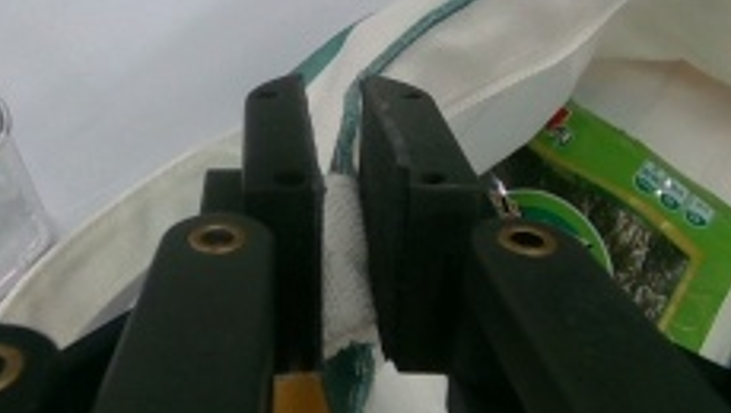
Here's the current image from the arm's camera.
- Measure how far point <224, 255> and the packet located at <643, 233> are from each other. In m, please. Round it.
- approximately 0.20 m
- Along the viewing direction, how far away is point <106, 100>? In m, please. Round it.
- approximately 0.23 m
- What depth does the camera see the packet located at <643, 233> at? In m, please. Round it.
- approximately 0.25 m
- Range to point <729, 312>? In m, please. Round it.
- approximately 0.26 m
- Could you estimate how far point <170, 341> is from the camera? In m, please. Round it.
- approximately 0.06 m
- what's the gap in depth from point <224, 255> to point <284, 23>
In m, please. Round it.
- approximately 0.19 m
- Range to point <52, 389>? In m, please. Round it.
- approximately 0.06 m
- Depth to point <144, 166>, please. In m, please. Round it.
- approximately 0.23 m
